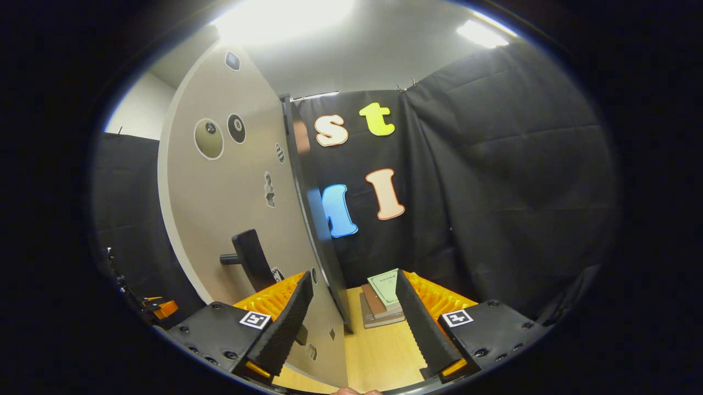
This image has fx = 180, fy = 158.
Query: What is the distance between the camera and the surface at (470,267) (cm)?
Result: approx. 68.7 cm
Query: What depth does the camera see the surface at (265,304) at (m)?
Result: approx. 0.083 m
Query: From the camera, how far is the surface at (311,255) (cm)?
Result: approx. 37.1 cm
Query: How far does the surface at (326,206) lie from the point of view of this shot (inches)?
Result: approx. 32.8 in
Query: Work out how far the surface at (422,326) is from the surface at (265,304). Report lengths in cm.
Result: approx. 9.6 cm
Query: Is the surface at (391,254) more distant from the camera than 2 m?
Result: no
